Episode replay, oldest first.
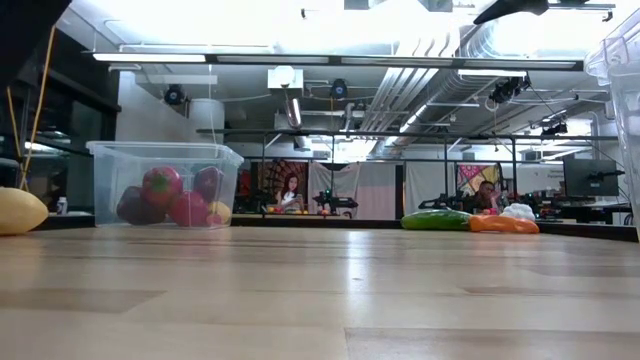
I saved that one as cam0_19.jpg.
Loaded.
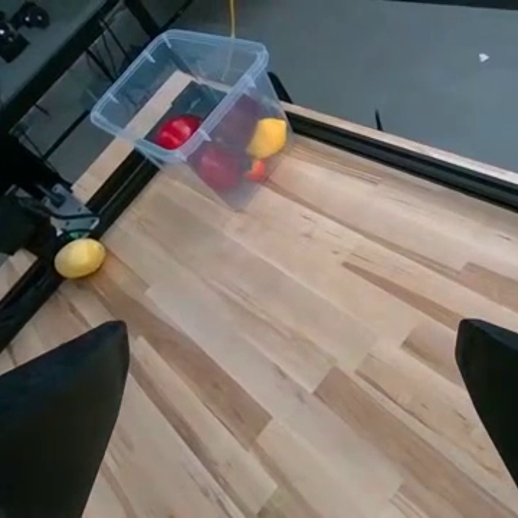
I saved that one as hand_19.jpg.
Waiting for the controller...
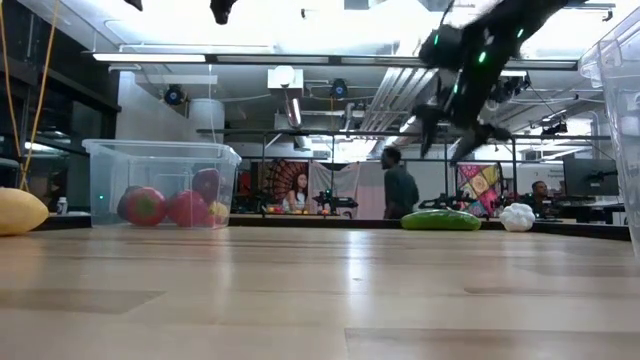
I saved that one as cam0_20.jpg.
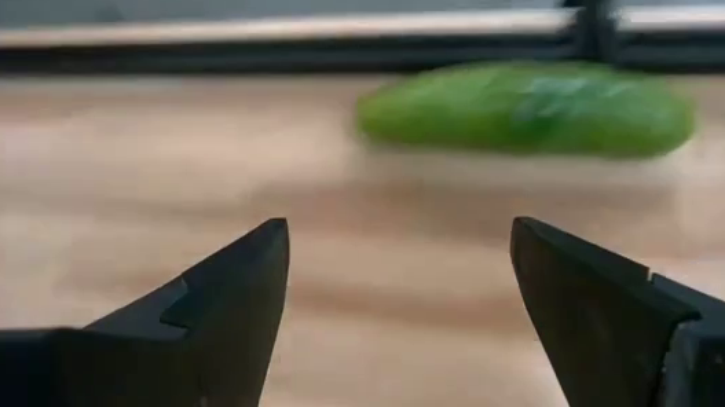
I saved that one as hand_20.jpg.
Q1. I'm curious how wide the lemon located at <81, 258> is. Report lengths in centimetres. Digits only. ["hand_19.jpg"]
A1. 8.2

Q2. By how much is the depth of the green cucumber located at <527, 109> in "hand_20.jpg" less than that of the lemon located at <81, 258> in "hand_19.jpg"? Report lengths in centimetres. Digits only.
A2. 50.5

